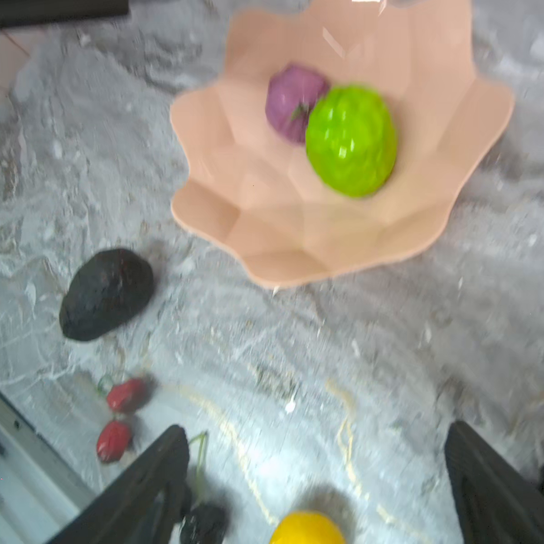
**Question:** Tell me if the green fruit at <351, 134> is on the left or right side of the fingertips as seen in the image.
**Answer:** Right.

**Question:** Toward which side of the frame must the peach fruit bowl at <254, 201> be moved to get to the green fruit at <351, 134>? Say left or right.
**Answer:** Right.

**Question:** From the peach fruit bowl at <254, 201> to the yellow fruit at <318, 526>: what is the 3D move in camera-relative left/right, up/down and forward/back? Measure in cm.
**Answer:** 5.5 cm to the right, then 20.6 cm down, then 8.0 cm back.

**Question:** For reaching the yellow fruit at <318, 526>, does the green fruit at <351, 134> go up or down in the picture?
**Answer:** Down.

